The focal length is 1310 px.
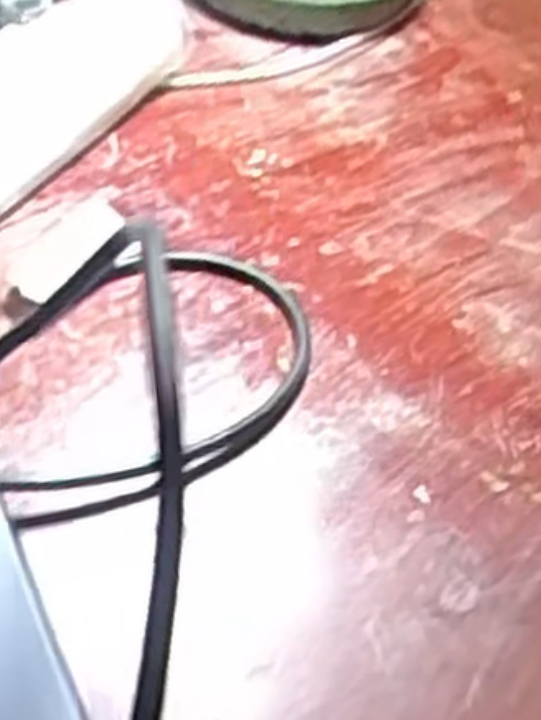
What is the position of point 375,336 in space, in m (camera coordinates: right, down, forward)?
(0.035, -0.008, 0.444)

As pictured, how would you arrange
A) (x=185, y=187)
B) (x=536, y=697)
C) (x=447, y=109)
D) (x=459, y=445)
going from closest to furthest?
1. (x=536, y=697)
2. (x=459, y=445)
3. (x=185, y=187)
4. (x=447, y=109)

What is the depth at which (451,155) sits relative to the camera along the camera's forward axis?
0.528m

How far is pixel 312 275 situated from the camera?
1.513 feet

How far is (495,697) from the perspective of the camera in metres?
0.347

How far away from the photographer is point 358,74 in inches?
22.08

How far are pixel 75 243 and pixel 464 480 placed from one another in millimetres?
161

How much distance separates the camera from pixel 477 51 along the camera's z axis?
587mm

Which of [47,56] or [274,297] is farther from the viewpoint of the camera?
[47,56]

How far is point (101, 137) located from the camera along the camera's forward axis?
49.8 centimetres

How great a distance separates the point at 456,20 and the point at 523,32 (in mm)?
31

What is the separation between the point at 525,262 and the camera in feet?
1.589

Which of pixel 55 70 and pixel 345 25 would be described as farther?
pixel 345 25

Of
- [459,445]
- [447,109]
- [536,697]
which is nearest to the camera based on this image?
[536,697]

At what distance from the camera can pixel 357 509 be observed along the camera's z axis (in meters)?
0.388

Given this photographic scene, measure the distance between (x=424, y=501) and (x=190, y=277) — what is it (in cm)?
11.7

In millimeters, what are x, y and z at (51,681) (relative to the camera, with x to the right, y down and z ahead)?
(-46, 68, 273)

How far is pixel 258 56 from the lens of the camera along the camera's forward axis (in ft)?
1.836

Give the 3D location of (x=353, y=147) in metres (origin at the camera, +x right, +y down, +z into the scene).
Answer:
(0.033, -0.084, 0.525)

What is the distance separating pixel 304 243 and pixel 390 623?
163 millimetres

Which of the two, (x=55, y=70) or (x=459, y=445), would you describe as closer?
(x=459, y=445)

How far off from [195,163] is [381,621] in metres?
0.212

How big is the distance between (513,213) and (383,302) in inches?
3.08
